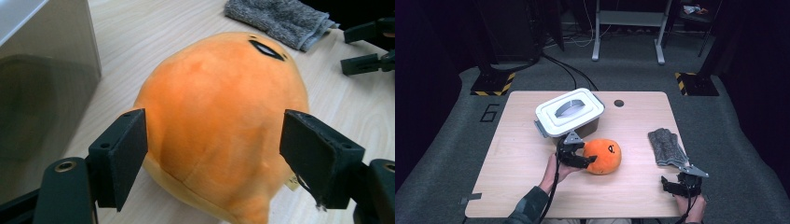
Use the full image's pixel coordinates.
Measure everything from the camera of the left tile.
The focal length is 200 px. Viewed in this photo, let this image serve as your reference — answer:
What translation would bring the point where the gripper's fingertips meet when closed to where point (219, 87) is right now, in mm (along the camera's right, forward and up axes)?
(3, 1, 21)

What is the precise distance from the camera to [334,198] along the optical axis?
7.0cm

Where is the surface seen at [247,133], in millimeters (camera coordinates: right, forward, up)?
(28, 112, -12)

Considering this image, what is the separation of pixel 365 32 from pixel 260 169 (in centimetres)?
35.5

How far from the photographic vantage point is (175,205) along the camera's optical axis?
0.171 meters

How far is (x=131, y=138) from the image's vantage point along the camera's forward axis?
81 millimetres

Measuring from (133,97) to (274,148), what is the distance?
16.6 centimetres

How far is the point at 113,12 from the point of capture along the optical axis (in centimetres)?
31.2

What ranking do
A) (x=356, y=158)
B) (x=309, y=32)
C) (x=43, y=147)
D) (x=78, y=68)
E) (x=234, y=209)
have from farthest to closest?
(x=309, y=32) > (x=78, y=68) > (x=43, y=147) > (x=234, y=209) > (x=356, y=158)

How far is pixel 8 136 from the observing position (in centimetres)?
11.6

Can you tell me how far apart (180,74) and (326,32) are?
0.356 meters

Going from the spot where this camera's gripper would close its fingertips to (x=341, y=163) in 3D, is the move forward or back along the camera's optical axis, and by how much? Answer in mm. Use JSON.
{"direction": "back", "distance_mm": 48}

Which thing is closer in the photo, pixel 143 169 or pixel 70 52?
pixel 70 52

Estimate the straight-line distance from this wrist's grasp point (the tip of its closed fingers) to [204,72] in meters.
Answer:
0.032

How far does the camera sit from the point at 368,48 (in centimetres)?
34.4

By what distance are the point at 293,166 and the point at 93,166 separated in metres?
0.081

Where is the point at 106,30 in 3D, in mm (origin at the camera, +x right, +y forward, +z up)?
(-129, 285, 116)

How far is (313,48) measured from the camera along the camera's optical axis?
327mm

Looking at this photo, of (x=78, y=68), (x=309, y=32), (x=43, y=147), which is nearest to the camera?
(x=43, y=147)

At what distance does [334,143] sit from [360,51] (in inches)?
14.55

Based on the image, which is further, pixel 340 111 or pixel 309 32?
pixel 309 32

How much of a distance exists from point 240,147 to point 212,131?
18mm

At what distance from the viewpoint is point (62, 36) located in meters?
0.146

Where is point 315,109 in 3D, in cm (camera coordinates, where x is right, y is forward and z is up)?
(14.8, 25.2, 0.3)

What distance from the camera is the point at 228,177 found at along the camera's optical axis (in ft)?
0.359

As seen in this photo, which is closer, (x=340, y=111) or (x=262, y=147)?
(x=262, y=147)

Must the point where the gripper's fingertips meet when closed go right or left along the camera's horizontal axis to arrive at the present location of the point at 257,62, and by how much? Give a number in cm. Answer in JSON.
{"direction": "right", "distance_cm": 2.7}
